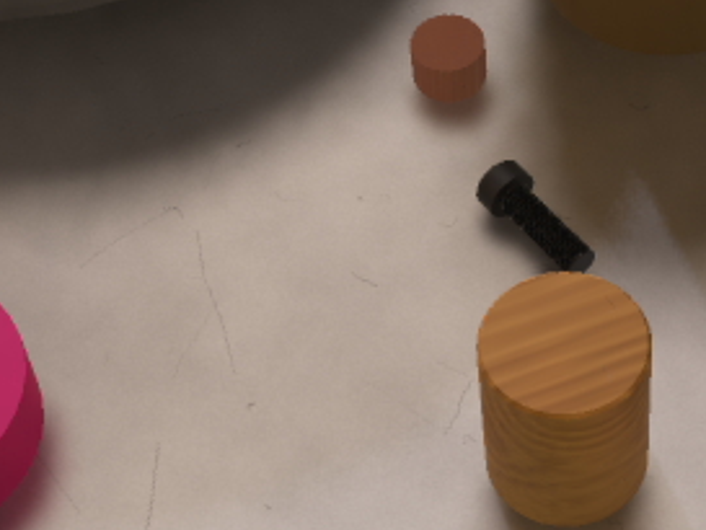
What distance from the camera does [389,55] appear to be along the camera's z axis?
1.806ft

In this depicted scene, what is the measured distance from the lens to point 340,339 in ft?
1.655

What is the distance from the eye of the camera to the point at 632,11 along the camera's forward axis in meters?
0.529

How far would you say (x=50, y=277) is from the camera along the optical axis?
20.52 inches
